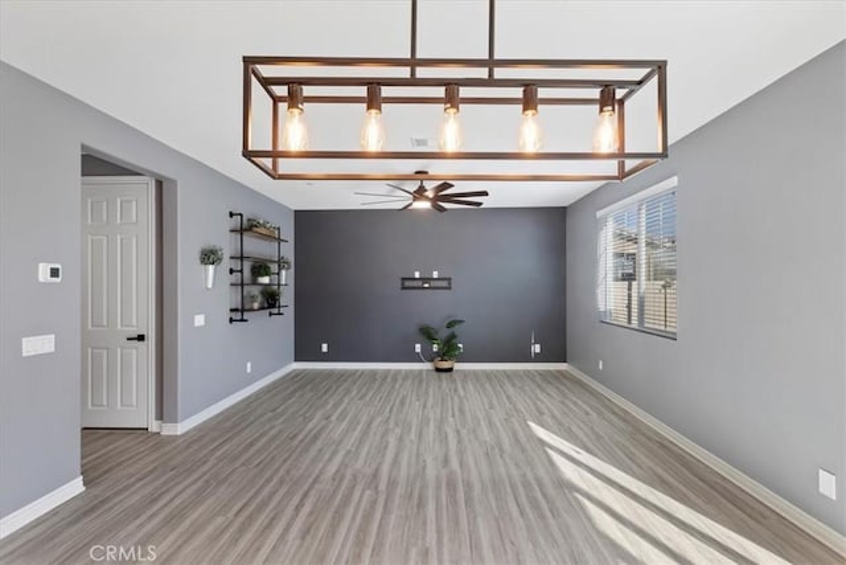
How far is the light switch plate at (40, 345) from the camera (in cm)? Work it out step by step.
Opposite edges: (21, 347), (55, 343)
Real span ~ 21.4 cm
Span in the image = sqrt((55 - 21)**2 + (347 - 343)**2) = 34 px
Focal length ~ 420 px
Depth = focal length * real span / span in the image = 420 * 21.4 / 34 = 264.4 cm
